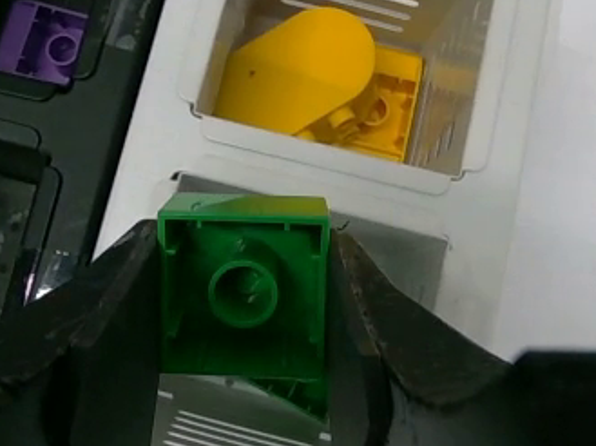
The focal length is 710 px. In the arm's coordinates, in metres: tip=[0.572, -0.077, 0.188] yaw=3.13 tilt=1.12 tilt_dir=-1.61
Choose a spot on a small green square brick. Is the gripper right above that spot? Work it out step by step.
Small green square brick: pixel (243, 256)
Where the gripper would land: (244, 243)
Gap right in the image ≈ -0.001 m
Gap up in the image ≈ -0.004 m
Image right, in the arm's axes = (cos(yaw), sin(yaw)) = (cos(3.13), sin(3.13)) = (-1.000, 0.012)
Image up, in the arm's axes = (-sin(yaw), cos(yaw)) = (-0.012, -1.000)
Move = gap right × image right + gap up × image up = -0.001 × (-1.000, 0.012) + (-0.004) × (-0.012, -1.000) = (0.001, 0.004) m
Target = tip + move = (0.572, -0.077) + (0.001, 0.004) = (0.573, -0.073) m
Length of the move = √(0.001² + 0.004²) = 0.004 m
Lined up (within 0.02 m)? 0.004 < 0.02, so yes
